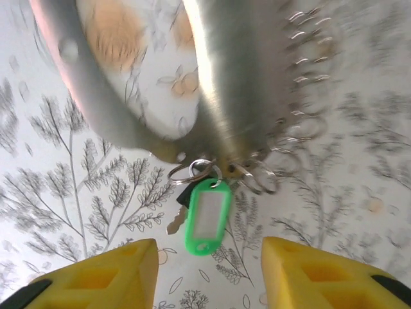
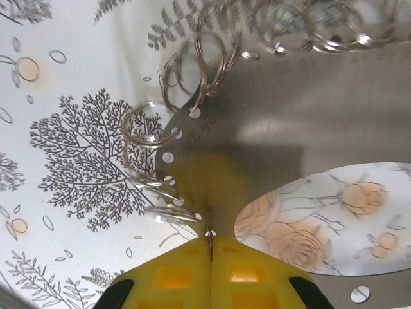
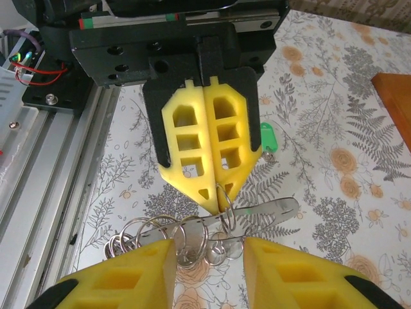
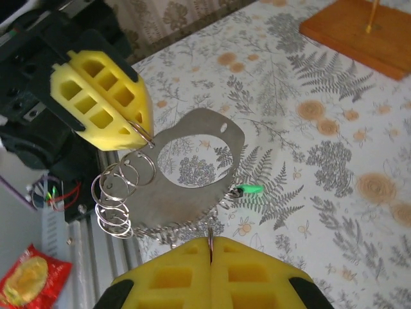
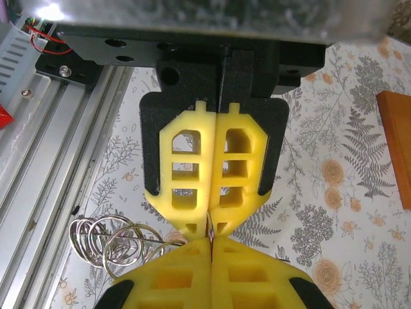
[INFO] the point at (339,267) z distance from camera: 0.33 m.
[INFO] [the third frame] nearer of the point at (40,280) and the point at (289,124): The point at (40,280).
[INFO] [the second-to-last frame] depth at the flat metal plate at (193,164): 0.40 m.
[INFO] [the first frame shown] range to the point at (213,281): 0.15 m.
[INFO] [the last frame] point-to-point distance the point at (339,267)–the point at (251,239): 0.13 m.
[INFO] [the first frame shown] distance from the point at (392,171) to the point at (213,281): 0.13 m.
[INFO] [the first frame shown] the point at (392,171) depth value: 0.15 m.
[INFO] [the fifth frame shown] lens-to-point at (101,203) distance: 0.28 m.
